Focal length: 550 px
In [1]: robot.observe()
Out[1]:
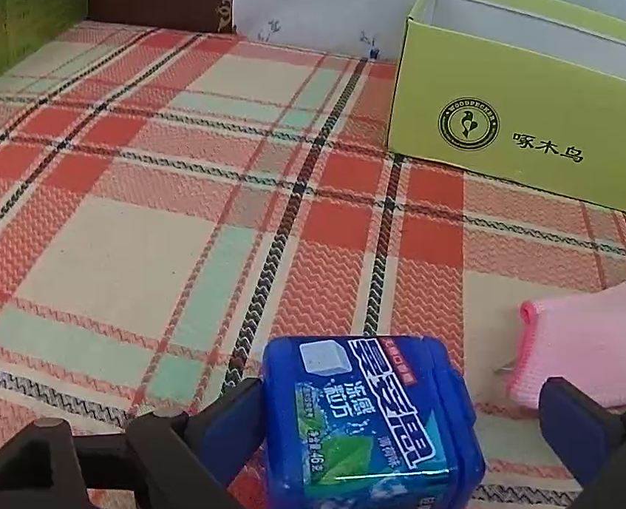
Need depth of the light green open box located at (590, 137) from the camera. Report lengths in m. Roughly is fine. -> 0.29
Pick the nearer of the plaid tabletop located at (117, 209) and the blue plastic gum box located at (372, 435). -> blue plastic gum box
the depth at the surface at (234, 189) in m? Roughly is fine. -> 0.30
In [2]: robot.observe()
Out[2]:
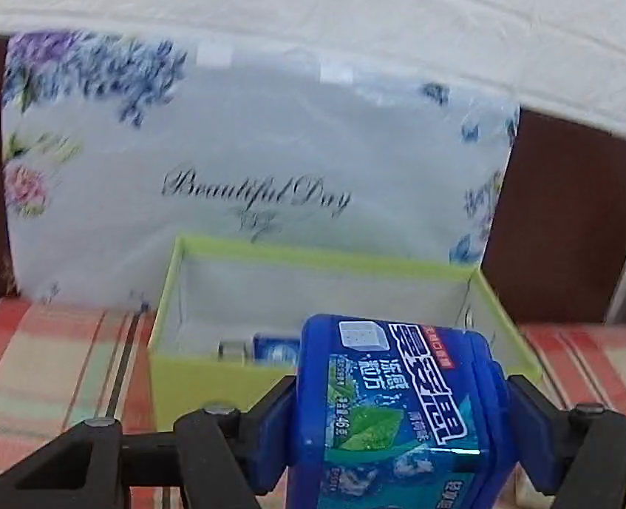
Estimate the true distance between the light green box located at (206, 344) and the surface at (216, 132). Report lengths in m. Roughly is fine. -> 0.19
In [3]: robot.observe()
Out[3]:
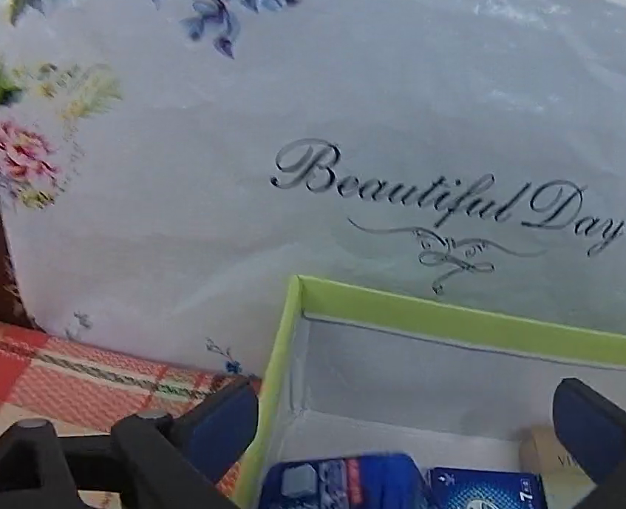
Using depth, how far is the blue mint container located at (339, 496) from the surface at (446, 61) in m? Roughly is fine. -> 0.17
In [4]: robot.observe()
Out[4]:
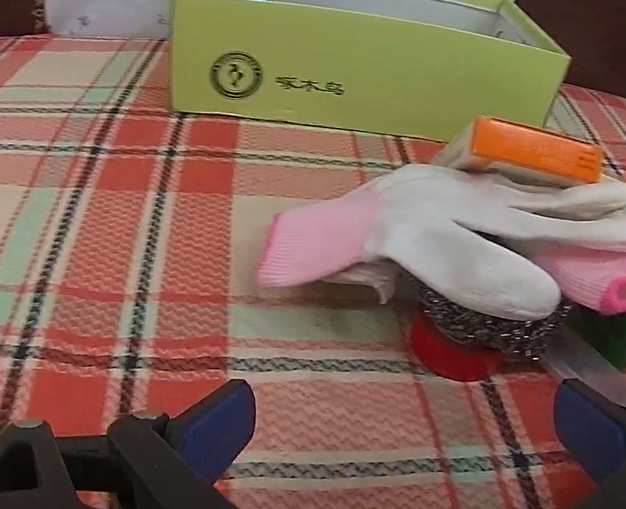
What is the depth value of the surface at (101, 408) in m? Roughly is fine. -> 0.20
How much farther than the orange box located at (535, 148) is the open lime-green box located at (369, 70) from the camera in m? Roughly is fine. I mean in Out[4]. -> 0.12
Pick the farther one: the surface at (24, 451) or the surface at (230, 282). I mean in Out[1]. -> surface at (230, 282)
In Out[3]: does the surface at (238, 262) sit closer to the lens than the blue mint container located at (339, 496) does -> nope
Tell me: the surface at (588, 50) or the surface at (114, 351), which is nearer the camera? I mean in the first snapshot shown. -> surface at (114, 351)
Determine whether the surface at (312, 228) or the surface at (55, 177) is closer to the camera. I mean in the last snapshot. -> surface at (312, 228)
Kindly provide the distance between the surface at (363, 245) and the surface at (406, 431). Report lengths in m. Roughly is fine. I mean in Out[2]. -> 0.42
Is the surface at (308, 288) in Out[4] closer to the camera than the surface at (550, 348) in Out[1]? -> nope
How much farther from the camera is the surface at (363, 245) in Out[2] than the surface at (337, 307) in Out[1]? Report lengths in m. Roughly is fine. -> 0.29
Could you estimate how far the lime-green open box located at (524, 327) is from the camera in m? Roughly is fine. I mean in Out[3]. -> 0.23
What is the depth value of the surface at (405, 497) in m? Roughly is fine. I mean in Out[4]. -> 0.18
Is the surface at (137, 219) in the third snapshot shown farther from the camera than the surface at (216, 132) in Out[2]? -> nope
